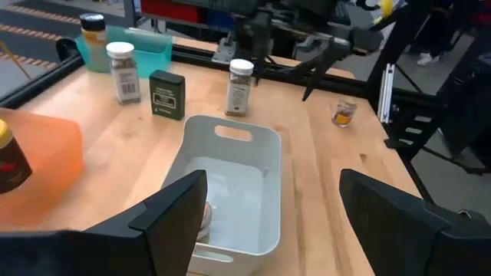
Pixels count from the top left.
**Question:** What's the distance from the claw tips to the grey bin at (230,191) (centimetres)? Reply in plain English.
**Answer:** The grey bin at (230,191) is located 26.9 centimeters from the end effector's fingertips.

